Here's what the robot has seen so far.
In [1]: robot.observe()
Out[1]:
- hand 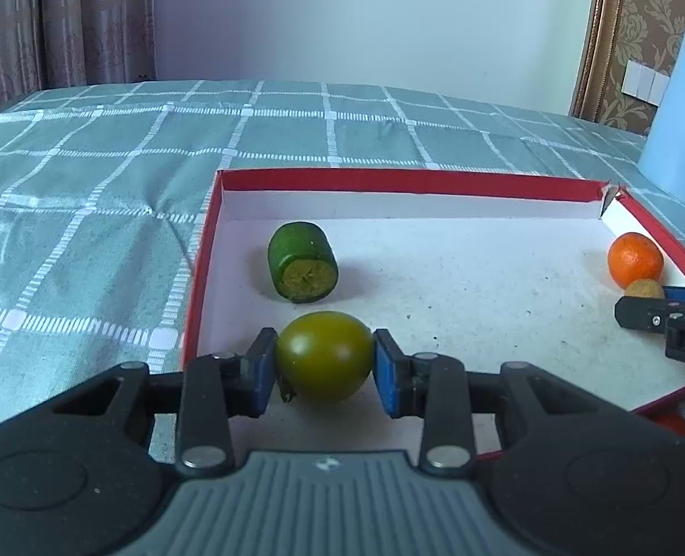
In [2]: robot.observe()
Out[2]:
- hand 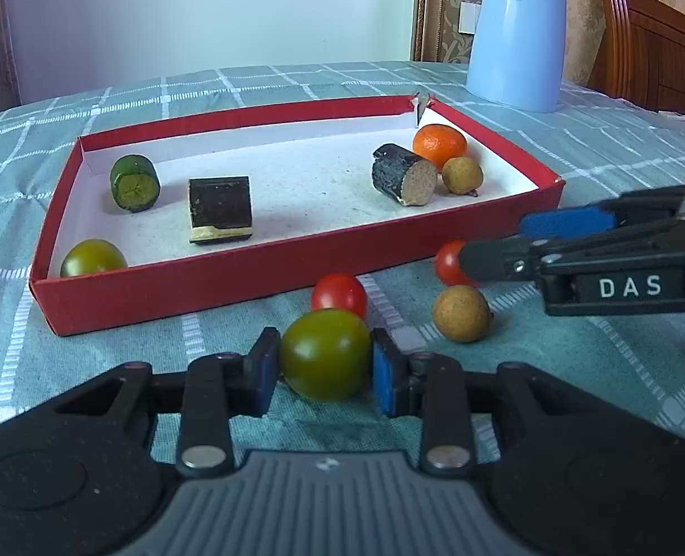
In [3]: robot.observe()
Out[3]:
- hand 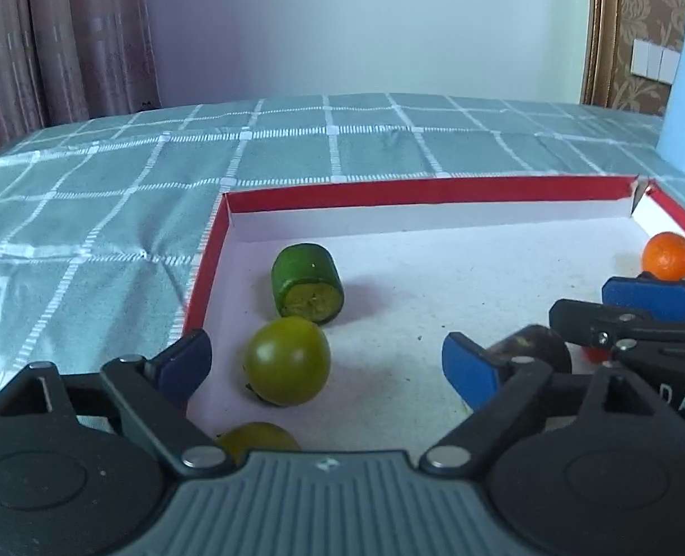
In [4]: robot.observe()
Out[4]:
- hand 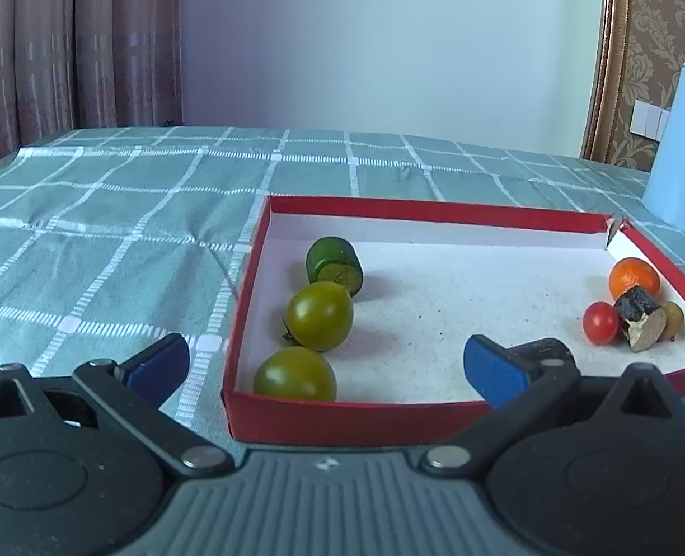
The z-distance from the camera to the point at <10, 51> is 54 cm.
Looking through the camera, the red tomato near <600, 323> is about 22 cm away.
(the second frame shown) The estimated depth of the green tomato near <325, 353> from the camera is 13 cm.
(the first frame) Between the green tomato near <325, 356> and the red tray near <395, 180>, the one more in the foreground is the green tomato.
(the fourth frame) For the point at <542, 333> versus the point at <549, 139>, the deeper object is the point at <549, 139>.
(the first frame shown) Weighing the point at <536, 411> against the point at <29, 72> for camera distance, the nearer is the point at <536, 411>.
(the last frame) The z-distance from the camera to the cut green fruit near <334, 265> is 24 cm.
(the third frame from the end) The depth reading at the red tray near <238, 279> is 18 cm.
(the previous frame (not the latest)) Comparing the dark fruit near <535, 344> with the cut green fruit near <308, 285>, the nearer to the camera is the dark fruit.
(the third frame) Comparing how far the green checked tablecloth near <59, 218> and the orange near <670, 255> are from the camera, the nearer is the orange.
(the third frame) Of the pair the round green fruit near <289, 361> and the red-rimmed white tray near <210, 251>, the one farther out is the red-rimmed white tray.
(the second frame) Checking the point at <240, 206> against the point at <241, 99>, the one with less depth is the point at <240, 206>.
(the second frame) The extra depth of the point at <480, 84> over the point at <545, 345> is 37 cm.
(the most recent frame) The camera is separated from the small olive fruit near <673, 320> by 22 cm.
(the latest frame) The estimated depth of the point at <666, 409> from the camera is 7 cm.
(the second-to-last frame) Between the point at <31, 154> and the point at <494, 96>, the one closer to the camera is the point at <31, 154>.
